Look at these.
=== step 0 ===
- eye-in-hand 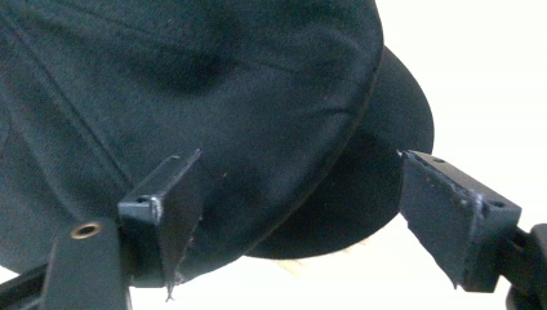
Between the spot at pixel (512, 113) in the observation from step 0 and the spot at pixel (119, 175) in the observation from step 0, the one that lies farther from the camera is the spot at pixel (512, 113) in the observation from step 0.
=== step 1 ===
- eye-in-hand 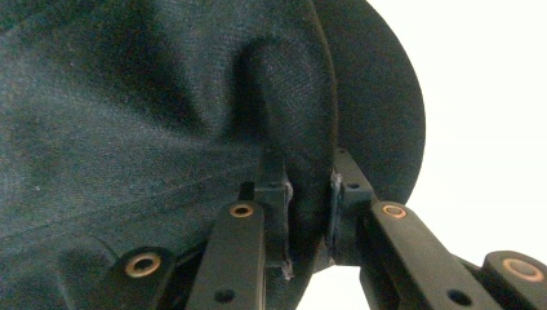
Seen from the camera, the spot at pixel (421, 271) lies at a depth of 5.4 cm.
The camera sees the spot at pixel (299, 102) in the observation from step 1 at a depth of 9.1 cm.
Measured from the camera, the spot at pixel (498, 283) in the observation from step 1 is 5.6 cm away.
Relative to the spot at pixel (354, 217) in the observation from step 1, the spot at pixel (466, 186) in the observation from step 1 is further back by 7.2 cm.
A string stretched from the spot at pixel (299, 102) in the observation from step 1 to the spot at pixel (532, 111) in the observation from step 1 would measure 13.0 cm.
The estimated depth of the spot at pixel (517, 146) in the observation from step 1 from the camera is 14.5 cm.
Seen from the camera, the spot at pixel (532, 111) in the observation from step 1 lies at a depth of 13.9 cm.
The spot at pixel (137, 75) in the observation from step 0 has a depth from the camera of 14.4 cm.
